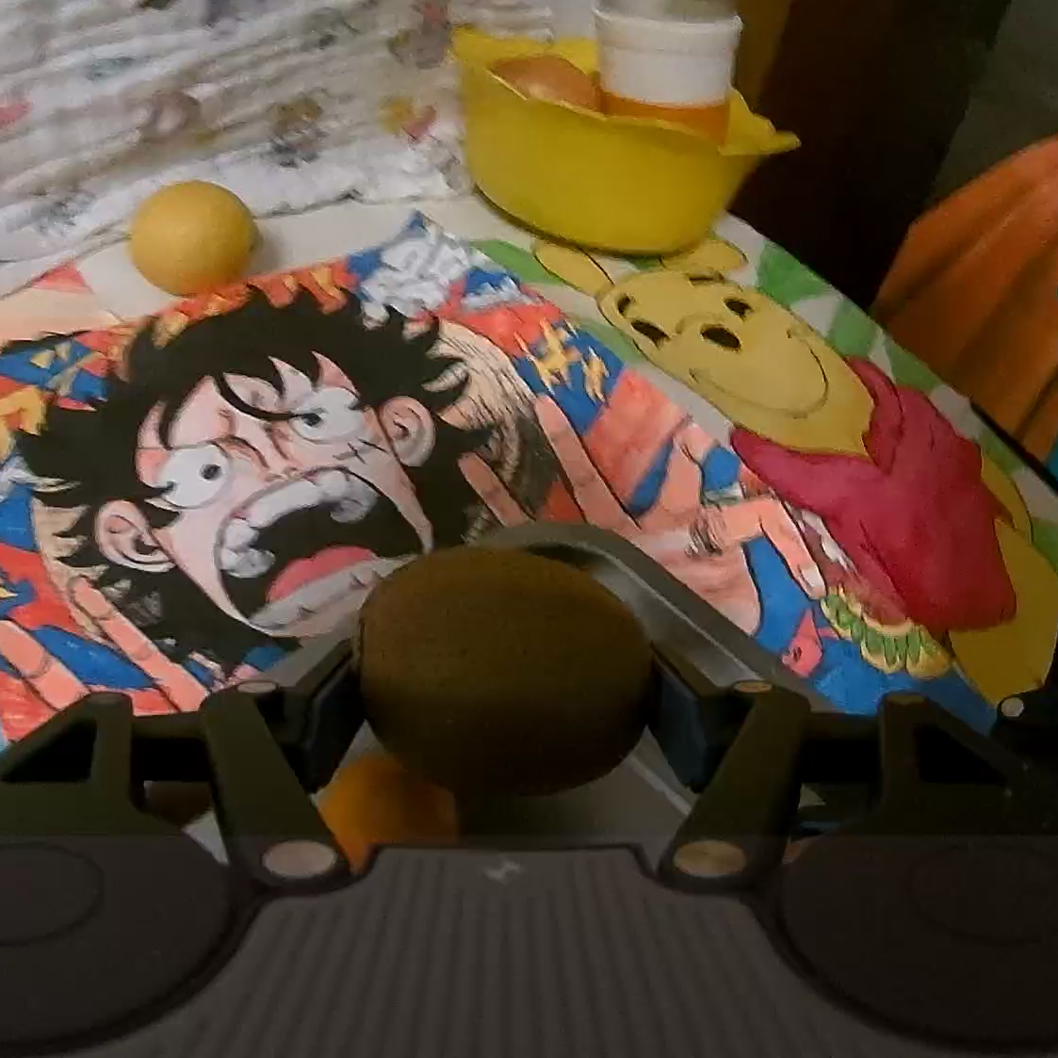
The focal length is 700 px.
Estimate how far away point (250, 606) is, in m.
0.203
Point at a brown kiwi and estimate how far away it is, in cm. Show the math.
Pixel: (506, 668)
Opposite edges: (360, 671), (651, 671)
Span in the image = 651 - 360 = 291 px
Physical span ≈ 5.5 cm
Distance from the camera = focal length · physical span / span in the image = 700 · 5.5 / 291 = 13.2 cm
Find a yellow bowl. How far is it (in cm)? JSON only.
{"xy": [594, 179], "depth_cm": 35.1}
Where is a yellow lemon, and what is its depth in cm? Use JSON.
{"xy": [192, 231], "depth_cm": 27.8}
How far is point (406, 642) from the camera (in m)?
0.127
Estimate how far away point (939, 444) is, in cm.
34.4
